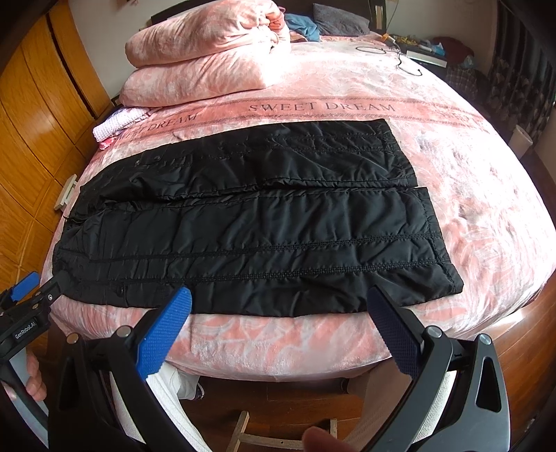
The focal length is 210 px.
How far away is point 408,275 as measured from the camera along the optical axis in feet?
0.796

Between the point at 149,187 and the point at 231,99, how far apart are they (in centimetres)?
40.7

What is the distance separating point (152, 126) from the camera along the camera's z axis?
0.588 meters

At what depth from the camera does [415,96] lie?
1.681ft

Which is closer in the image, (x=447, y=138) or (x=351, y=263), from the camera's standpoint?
(x=351, y=263)

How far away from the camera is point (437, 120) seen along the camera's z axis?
438 mm

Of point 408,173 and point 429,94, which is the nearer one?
point 408,173

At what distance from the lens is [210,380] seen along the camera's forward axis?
1.948 ft

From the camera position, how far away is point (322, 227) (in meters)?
0.307

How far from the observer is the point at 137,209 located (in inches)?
15.11

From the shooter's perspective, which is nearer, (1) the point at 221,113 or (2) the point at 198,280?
(2) the point at 198,280

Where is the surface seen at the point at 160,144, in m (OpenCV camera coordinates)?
(-0.347, -0.244, 0.516)

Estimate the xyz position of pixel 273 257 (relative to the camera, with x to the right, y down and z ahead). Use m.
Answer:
(-0.008, 0.040, 0.297)

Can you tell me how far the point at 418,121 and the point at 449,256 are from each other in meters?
0.398

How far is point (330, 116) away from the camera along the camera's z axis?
0.465 meters

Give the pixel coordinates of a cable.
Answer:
(398,62)

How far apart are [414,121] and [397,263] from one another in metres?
0.427

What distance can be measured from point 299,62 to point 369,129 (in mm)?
612
